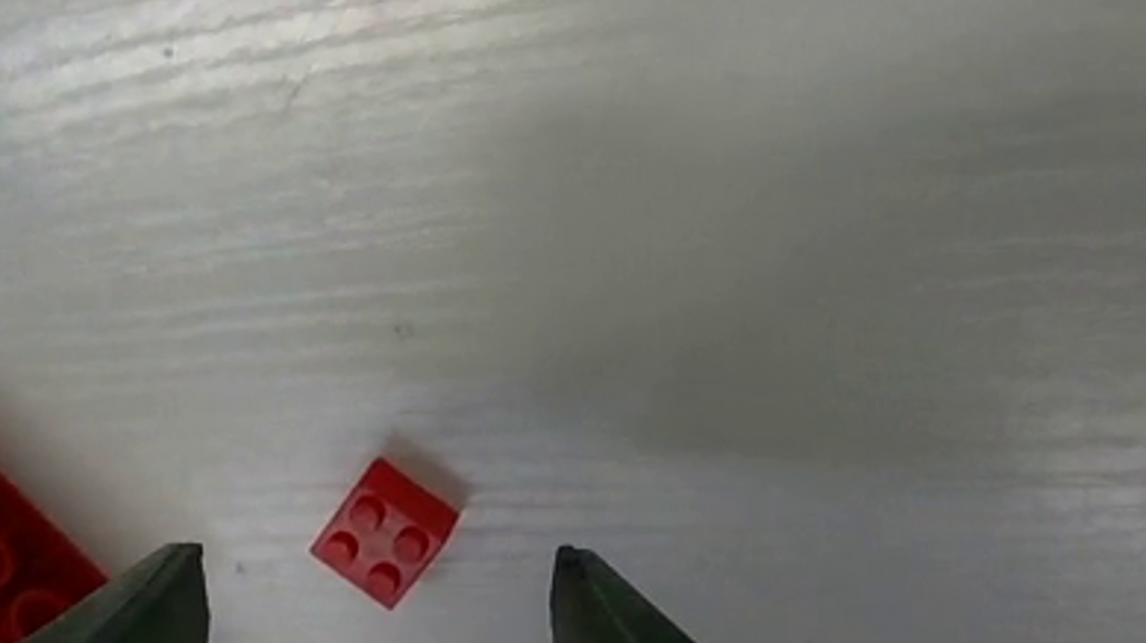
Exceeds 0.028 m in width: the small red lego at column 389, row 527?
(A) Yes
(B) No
B
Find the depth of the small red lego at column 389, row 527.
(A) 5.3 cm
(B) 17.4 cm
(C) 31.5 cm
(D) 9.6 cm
B
